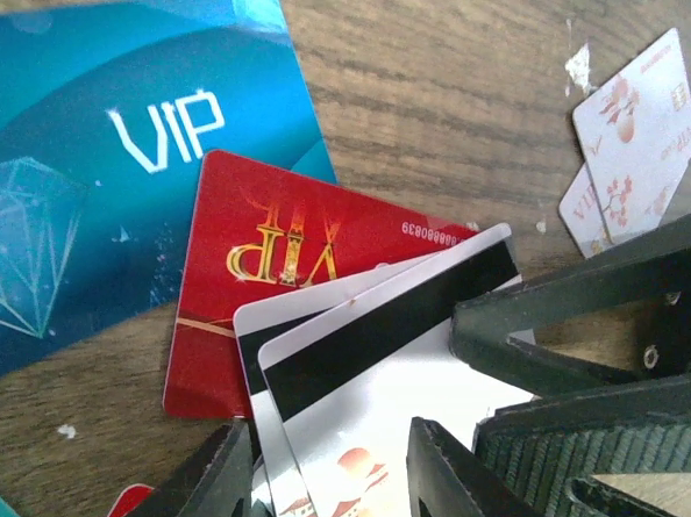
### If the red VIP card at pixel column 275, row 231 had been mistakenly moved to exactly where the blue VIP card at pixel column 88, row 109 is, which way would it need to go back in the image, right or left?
right

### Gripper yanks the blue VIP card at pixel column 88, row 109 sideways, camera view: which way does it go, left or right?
right

